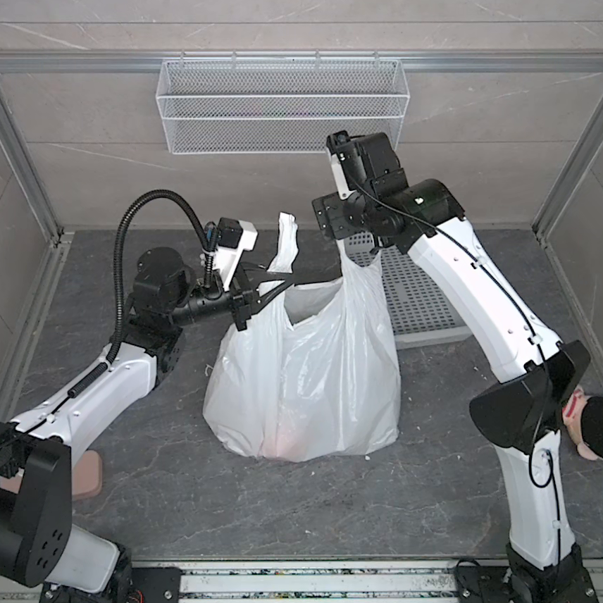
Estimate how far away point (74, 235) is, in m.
1.228
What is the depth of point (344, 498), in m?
0.846
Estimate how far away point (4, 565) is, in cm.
43.2
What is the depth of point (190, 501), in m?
0.841
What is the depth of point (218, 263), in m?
0.689
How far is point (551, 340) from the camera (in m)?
0.534
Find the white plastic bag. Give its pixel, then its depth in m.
(311, 371), 0.820 m
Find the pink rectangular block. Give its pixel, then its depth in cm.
(88, 469), 85.3 cm
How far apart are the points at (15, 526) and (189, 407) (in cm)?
52.2
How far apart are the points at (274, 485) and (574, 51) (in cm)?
93.6
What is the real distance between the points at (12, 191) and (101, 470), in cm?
62.3
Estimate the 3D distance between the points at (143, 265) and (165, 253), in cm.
3.2
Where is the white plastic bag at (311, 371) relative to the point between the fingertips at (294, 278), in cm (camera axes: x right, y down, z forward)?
2.9, 14.9, 7.8
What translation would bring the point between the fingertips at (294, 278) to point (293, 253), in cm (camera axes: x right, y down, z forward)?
-0.3, -3.5, -3.8
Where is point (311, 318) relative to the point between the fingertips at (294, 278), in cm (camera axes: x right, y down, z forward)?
2.9, 6.4, 7.7
